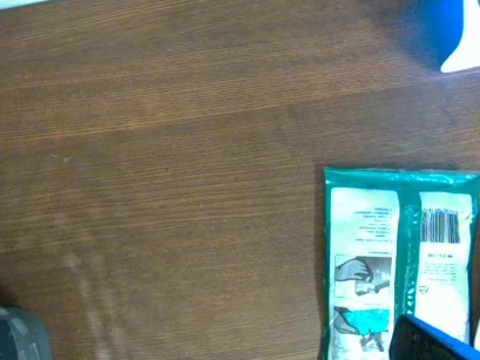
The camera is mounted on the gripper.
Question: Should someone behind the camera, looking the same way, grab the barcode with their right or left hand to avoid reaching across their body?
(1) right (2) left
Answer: (1)

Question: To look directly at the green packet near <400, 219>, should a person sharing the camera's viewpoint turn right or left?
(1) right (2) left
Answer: (1)

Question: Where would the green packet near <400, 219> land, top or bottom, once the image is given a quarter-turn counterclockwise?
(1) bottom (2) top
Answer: (2)

